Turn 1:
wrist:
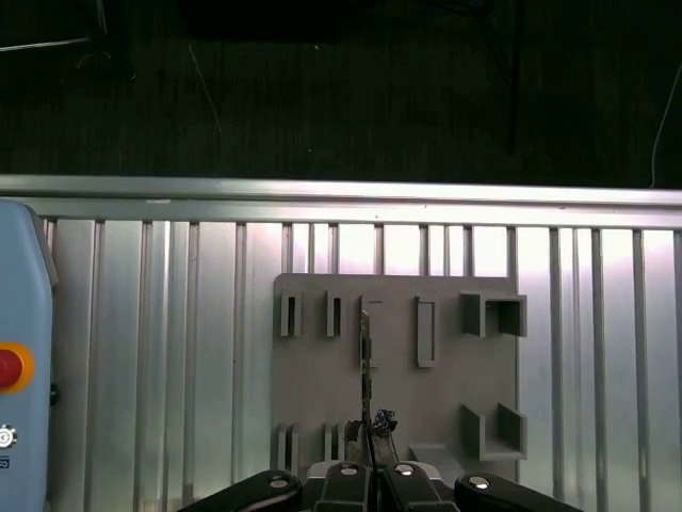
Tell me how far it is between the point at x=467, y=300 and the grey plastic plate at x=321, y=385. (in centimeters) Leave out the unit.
14.0
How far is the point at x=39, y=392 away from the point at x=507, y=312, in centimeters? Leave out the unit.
36.5
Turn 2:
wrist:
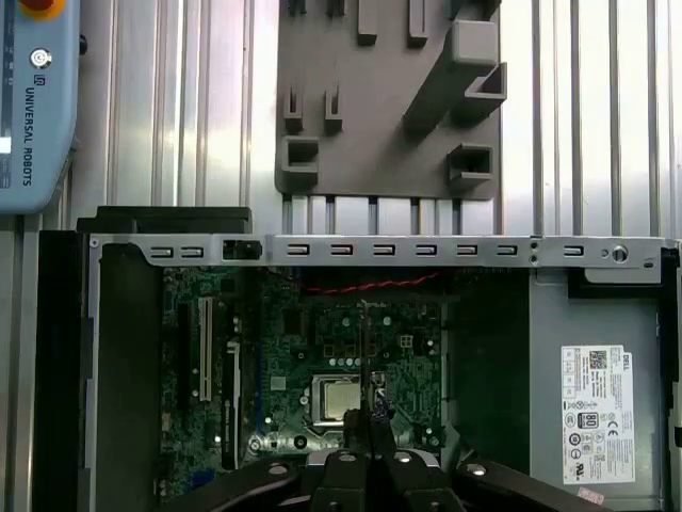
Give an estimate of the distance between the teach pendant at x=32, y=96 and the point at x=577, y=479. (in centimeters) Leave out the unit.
44.9
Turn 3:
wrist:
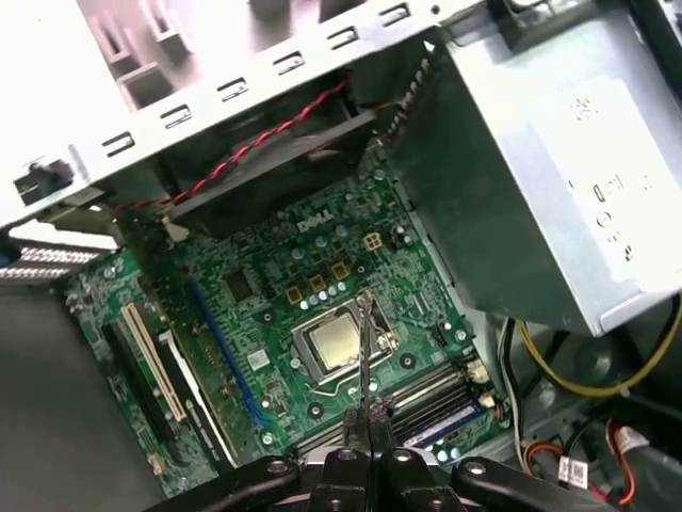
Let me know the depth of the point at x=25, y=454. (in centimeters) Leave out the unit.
20.6
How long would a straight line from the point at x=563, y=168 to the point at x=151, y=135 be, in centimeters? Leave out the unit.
16.0
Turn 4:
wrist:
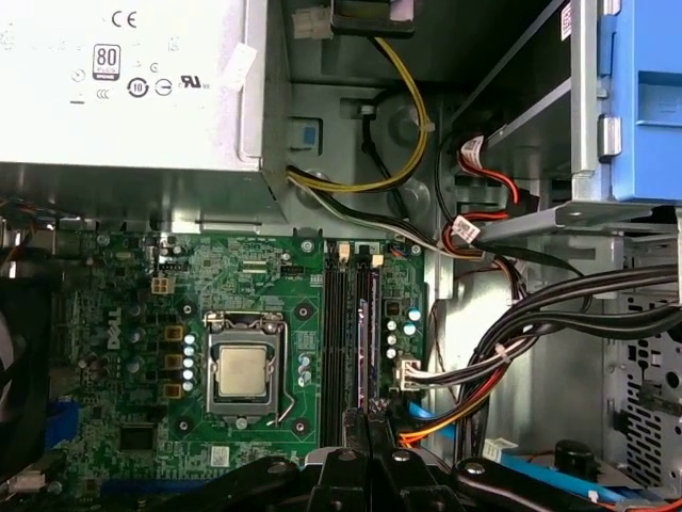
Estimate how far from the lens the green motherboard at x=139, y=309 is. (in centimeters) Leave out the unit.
26.8
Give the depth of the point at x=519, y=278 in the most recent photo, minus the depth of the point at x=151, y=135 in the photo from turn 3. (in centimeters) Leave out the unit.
11.2
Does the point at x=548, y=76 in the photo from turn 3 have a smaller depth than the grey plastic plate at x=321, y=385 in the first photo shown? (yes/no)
yes
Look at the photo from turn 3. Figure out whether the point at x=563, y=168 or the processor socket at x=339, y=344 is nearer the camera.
point at x=563, y=168
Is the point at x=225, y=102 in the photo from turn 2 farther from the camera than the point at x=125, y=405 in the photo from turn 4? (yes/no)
yes
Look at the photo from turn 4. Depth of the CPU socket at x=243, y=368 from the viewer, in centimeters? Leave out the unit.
26.9
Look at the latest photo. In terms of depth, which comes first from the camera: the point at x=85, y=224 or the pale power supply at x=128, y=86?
pale power supply at x=128, y=86
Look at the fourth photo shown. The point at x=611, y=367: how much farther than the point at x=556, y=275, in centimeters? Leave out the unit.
6.8
